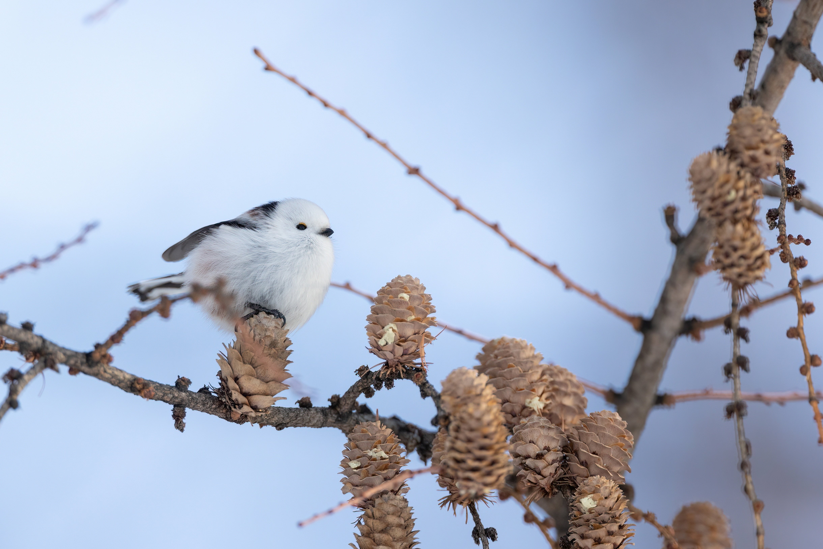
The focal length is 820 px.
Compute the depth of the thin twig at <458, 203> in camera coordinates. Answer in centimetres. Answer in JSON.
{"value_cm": 35.6}
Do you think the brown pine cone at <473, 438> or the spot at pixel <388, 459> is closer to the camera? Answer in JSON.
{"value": "brown pine cone at <473, 438>"}
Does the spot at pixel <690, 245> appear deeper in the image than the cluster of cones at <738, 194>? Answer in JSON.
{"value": true}
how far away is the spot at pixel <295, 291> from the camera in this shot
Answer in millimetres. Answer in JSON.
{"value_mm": 444}
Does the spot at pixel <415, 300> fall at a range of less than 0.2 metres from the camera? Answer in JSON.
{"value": false}
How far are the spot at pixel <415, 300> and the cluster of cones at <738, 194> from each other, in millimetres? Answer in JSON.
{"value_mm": 134}
